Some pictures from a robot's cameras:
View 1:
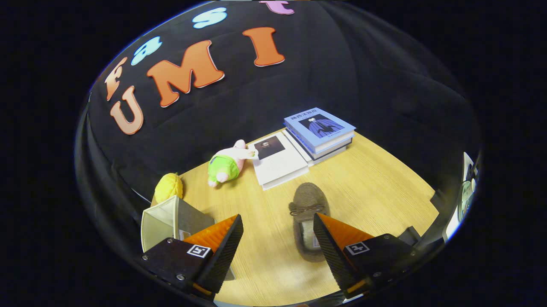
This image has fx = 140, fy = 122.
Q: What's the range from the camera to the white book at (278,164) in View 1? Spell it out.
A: four hundred fifty-five millimetres
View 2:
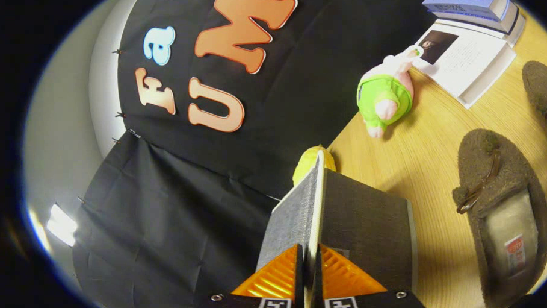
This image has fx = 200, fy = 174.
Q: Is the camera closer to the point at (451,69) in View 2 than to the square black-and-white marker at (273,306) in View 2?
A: nope
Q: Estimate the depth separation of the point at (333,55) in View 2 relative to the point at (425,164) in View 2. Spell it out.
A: three hundred four millimetres
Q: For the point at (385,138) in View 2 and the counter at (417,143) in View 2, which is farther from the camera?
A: the point at (385,138) in View 2
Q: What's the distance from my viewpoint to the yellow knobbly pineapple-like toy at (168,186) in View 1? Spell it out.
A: four hundred forty-two millimetres
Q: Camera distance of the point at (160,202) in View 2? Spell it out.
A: one thousand thirty-nine millimetres
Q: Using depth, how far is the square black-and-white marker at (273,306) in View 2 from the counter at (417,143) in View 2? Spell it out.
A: three hundred fifty-one millimetres
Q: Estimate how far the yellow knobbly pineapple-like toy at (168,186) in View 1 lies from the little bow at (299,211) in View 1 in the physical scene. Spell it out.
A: five hundred twenty-six millimetres
